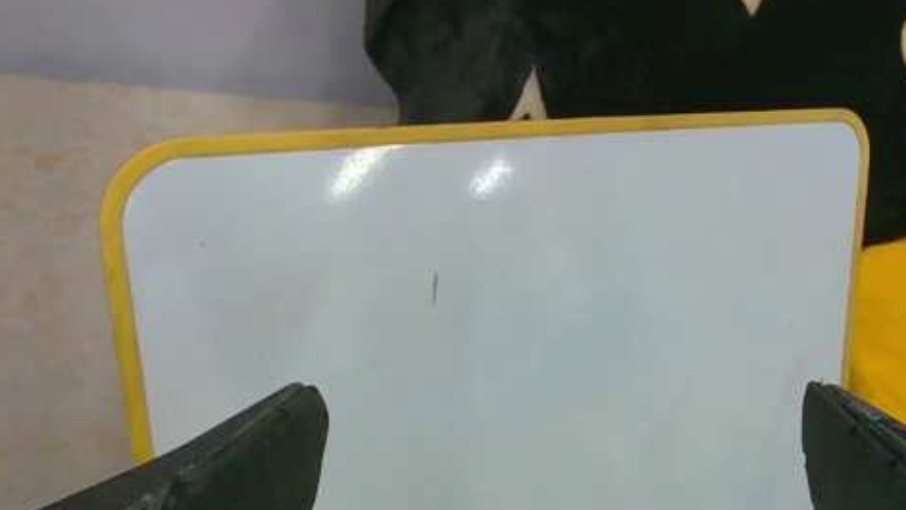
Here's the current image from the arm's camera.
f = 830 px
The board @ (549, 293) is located 7in from the end effector's fingertips.
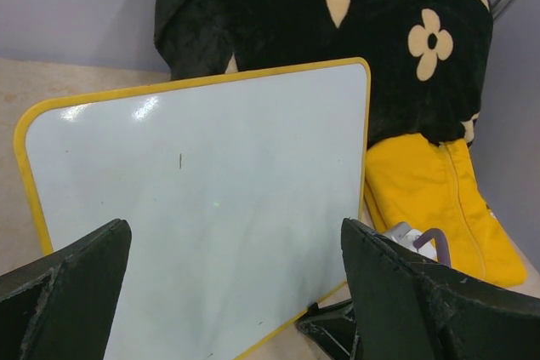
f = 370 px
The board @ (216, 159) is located 6in from the end effector's fingertips.
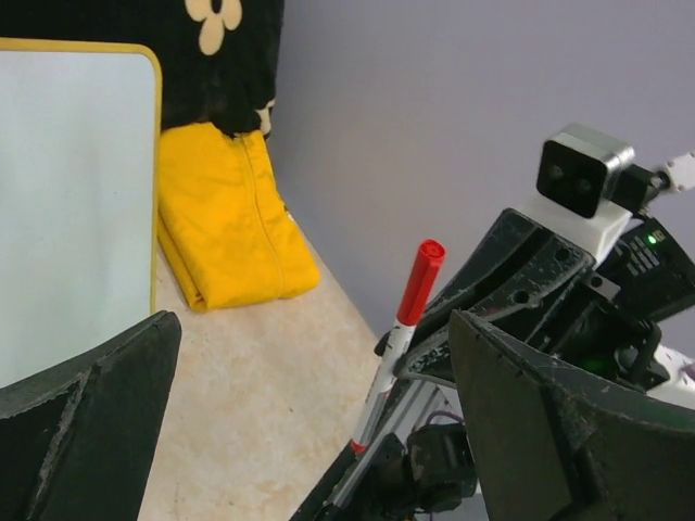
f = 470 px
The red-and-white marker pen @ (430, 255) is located 3in from the end effector's fingertips.
